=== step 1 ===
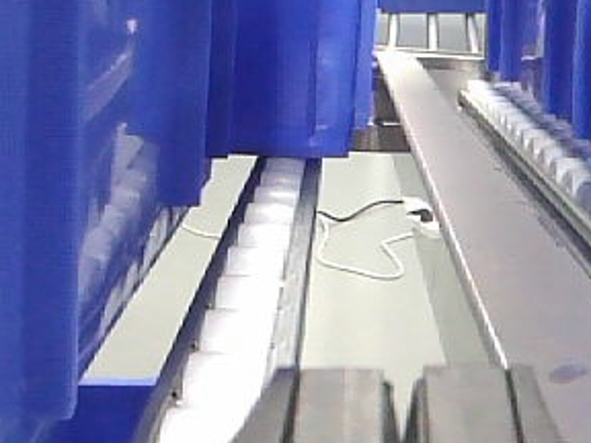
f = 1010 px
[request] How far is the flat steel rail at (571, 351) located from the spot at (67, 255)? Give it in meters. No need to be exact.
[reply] Somewhere around 0.21 m.
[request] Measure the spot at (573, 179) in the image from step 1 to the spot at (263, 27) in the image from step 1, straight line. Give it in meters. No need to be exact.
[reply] About 0.19 m apart.
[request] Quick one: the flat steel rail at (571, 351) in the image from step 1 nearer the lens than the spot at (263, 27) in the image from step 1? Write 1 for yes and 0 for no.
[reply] 1
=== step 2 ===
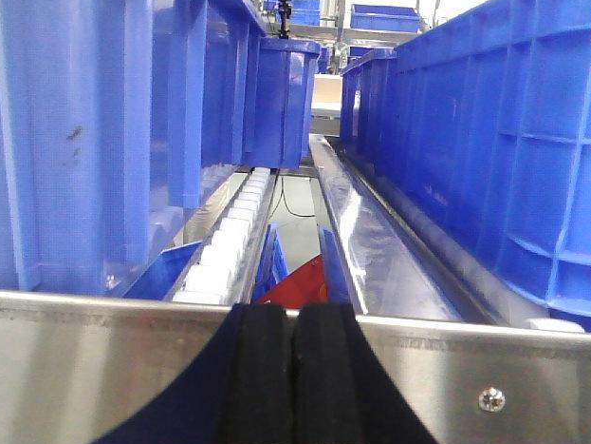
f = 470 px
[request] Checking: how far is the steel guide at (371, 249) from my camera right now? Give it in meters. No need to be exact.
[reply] Close to 0.32 m.
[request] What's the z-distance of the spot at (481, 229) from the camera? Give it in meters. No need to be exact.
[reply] 0.31 m or so.
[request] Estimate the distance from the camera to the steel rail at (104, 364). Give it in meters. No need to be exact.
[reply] It's 0.19 m away.
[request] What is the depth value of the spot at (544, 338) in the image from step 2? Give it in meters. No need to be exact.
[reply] Estimated at 0.18 m.
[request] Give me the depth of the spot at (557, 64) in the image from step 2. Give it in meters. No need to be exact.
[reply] It's about 0.23 m away.
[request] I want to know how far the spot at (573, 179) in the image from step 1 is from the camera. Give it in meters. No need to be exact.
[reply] 0.52 m or so.
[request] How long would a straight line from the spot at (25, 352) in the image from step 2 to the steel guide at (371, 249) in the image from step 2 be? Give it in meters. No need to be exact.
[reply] That's roughly 0.21 m.
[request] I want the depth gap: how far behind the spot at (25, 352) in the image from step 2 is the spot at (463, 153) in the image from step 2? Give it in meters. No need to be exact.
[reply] About 0.15 m.
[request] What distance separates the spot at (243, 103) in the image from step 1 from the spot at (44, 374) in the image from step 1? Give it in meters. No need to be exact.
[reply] ~0.39 m
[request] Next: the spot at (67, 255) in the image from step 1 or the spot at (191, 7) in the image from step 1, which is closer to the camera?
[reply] The spot at (67, 255) in the image from step 1, it seems.
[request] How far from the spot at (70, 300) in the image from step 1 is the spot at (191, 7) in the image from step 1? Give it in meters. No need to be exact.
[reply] 0.18 m
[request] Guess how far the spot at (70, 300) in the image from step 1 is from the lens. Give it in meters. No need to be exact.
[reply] It's about 0.23 m away.
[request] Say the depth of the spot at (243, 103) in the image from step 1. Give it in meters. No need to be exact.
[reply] I'd estimate 0.60 m.
